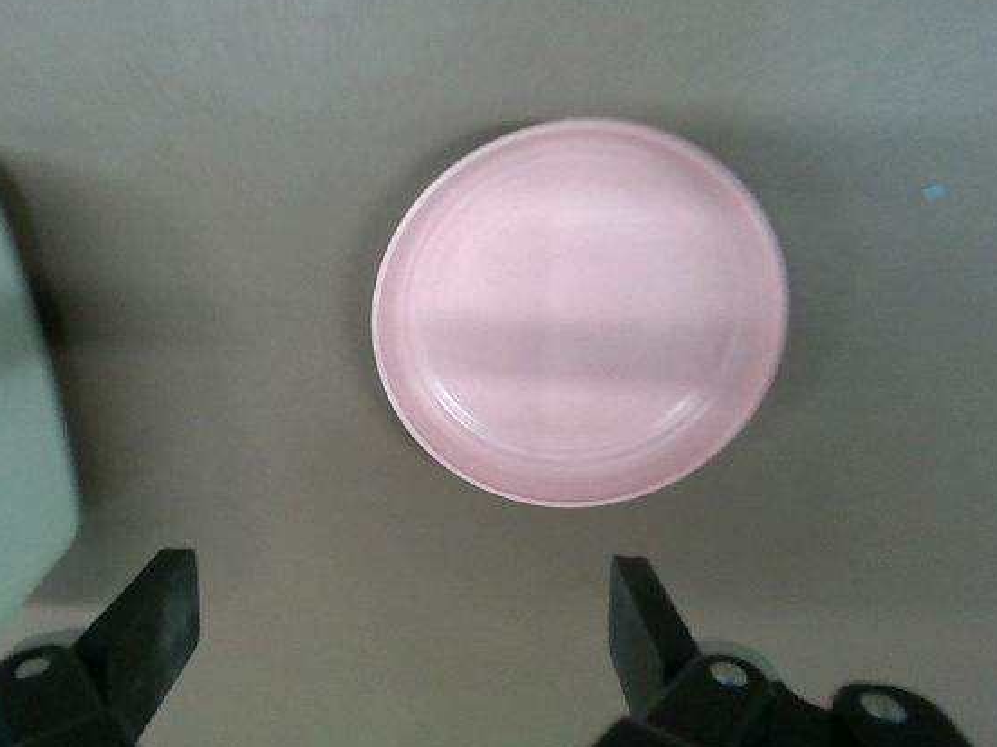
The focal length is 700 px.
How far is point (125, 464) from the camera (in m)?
0.41
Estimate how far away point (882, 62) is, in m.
0.32
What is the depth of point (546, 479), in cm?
38.3
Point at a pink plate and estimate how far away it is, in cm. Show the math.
Pixel: (578, 307)
Edges: (374, 313), (786, 313)
Apparent size = 786 - 374 = 412 px
Actual size ≈ 20.4 cm
Depth = focal length · actual size / apparent size = 700 · 20.4 / 412 = 34.7 cm
